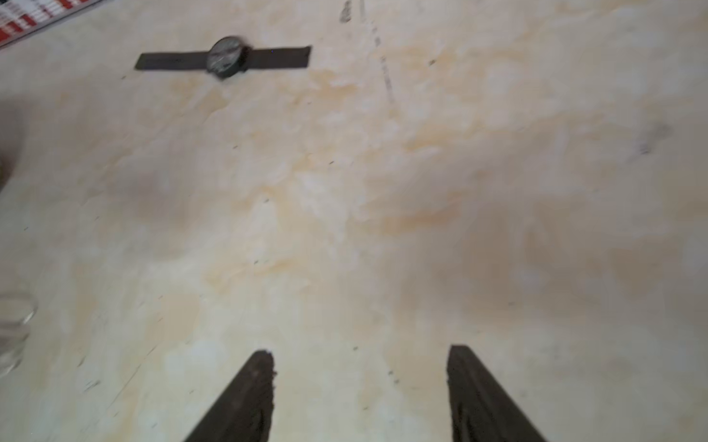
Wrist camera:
Pixel (421, 77) appears at a camera distance of 22.8 centimetres.
Between pixel (151, 82) and pixel (359, 183), the one that comes first in depth is pixel (359, 183).
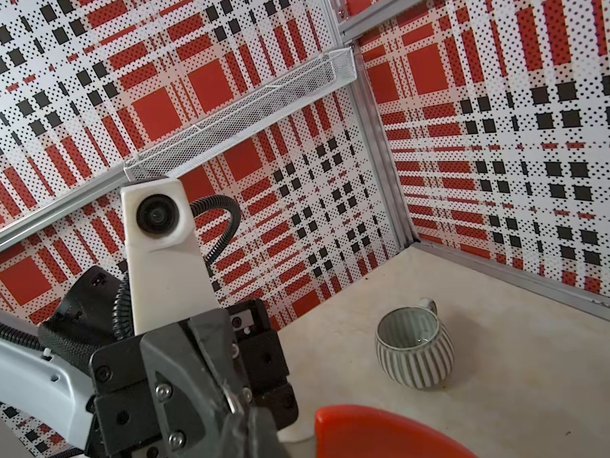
Pixel (510, 135) appears at a camera distance of 58.1 centimetres.
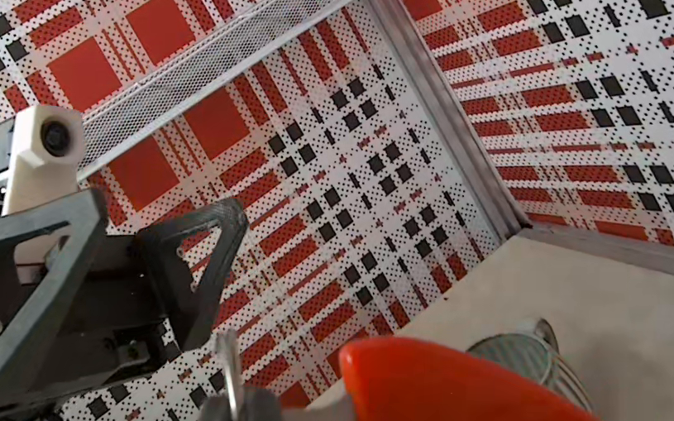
Pixel (531, 216) appears at a camera distance of 86.5 centimetres.
